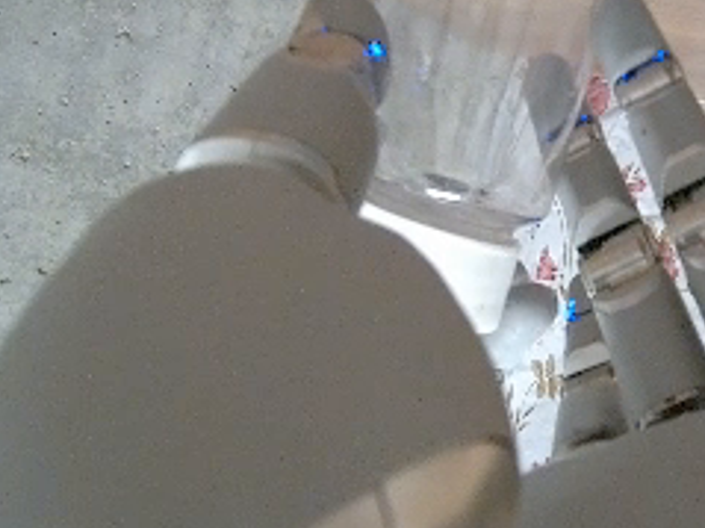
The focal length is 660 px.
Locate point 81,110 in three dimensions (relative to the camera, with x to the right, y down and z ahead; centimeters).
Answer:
(-24.8, -13.8, 74.9)

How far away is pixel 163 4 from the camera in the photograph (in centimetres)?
74.2

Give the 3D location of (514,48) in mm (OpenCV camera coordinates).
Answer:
(35, -43, 140)

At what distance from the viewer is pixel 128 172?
0.782 metres

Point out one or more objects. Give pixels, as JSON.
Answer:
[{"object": "clear wall", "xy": [476, 39]}]

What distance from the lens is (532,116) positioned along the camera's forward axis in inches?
5.57

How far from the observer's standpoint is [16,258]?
30.39 inches

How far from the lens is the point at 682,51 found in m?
0.429

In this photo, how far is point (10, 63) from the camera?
717 millimetres

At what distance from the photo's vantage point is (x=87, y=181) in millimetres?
771

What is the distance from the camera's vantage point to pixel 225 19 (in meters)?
0.766
